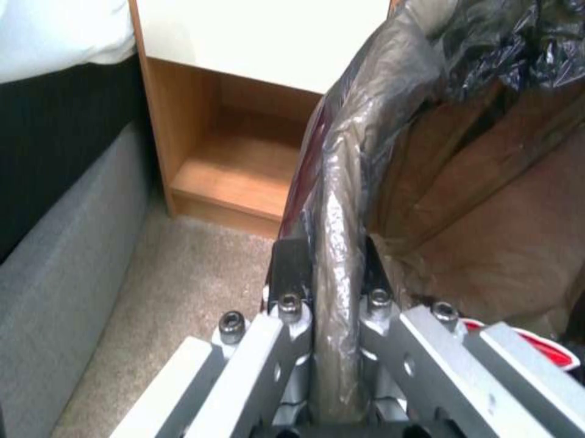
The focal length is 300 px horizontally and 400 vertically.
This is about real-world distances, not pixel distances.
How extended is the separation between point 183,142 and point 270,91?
26.0cm

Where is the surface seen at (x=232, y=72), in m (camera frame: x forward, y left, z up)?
(0.436, 0.086, 0.163)

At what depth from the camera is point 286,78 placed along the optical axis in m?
0.424

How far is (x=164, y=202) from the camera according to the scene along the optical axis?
69.6 cm

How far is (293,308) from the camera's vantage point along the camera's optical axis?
0.102 meters

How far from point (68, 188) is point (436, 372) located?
486mm

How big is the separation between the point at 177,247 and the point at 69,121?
0.286 m

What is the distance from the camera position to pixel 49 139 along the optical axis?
1.197ft

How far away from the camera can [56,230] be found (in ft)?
1.275

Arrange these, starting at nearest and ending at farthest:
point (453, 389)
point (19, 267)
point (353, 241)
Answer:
point (453, 389) < point (353, 241) < point (19, 267)

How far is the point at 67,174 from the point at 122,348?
230 mm

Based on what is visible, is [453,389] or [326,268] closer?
[453,389]

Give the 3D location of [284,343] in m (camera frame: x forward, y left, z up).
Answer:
(0.093, 0.002, -0.029)

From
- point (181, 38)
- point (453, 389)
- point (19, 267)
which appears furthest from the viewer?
point (181, 38)

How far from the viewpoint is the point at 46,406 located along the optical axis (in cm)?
39.9

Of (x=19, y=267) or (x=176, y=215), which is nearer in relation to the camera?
(x=19, y=267)

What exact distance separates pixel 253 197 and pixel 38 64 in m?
0.382

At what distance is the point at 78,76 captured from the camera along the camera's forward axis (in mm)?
395

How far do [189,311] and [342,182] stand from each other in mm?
509

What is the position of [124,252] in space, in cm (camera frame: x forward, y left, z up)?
(55.0, 30.9, -4.3)

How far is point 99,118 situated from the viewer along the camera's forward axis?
1.473ft

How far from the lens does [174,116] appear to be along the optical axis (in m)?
0.598

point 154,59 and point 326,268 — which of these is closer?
point 326,268
